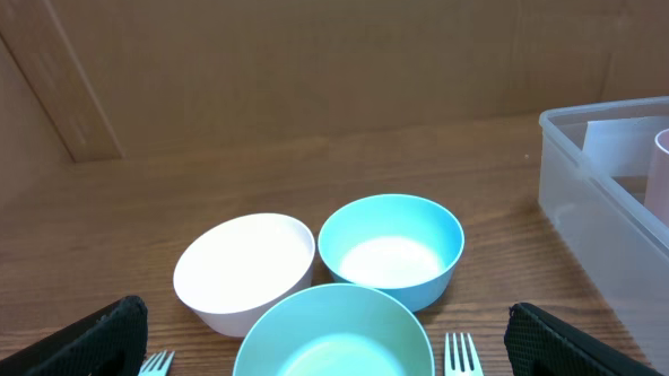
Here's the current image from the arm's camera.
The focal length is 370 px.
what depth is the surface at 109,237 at about 44.5 centimeters
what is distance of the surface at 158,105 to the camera about 59.3 centimeters
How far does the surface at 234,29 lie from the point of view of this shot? about 52.7 centimeters
